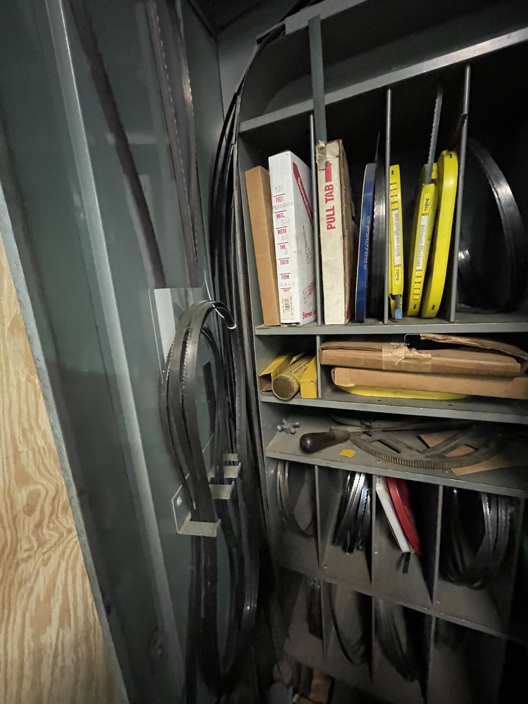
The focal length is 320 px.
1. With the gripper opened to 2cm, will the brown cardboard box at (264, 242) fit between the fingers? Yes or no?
No
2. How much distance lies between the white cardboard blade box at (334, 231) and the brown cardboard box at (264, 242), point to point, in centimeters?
14.3
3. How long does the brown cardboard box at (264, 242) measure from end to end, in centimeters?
32.8
